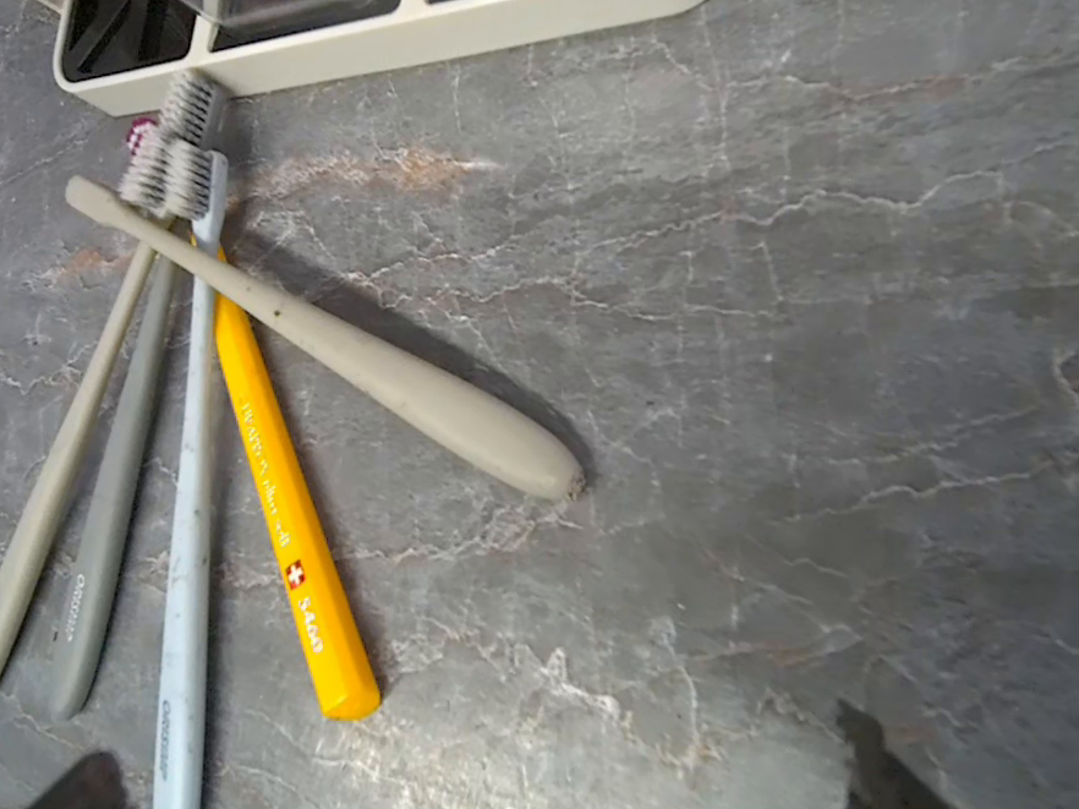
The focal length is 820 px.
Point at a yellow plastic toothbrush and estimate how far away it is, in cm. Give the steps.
Position in the image: (305, 559)
Endpoints: (217, 301), (356, 717)
Size in the image = √((356 − 217)² + (717 − 301)²) = 439 px
Real size ≈ 11.3 cm
Distance = focal length × real size / size in the image = 820 × 11.3 / 439 = 21.1 cm
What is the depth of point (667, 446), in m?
0.178
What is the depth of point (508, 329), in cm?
20.1
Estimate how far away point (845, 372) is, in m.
0.163
